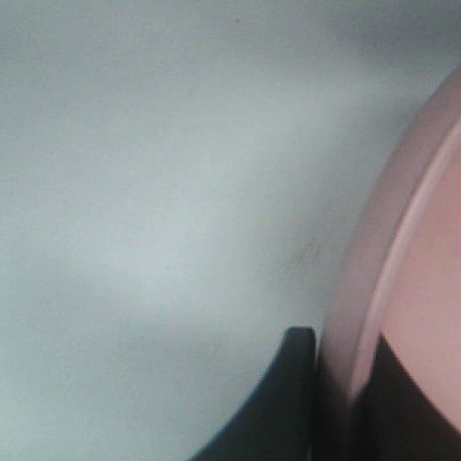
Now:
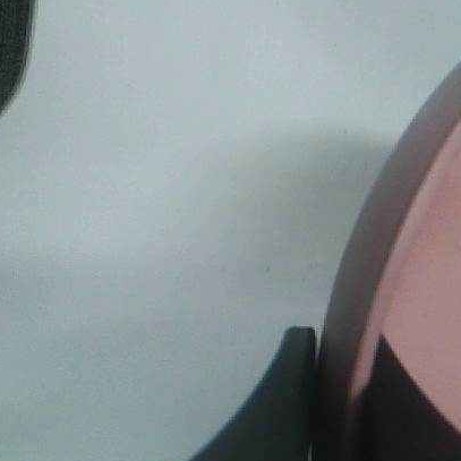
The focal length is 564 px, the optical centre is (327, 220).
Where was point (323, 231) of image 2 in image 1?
out of view
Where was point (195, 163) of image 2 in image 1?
out of view
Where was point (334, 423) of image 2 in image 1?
on the gripper
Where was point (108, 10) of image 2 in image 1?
out of view
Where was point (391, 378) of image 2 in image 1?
on the gripper
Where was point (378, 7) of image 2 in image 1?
out of view
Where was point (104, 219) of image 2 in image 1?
out of view
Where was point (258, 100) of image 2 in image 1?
out of view
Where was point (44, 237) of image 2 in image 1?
out of view
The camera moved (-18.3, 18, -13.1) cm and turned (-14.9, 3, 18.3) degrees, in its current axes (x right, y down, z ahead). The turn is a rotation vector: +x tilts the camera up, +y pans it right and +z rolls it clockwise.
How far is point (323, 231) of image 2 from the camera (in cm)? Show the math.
In image 1: out of view, so can't triangulate
Estimated depth ≈ 30.2 cm
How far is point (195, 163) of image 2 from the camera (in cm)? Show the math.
In image 1: out of view, so can't triangulate
Estimated depth ≈ 25.5 cm
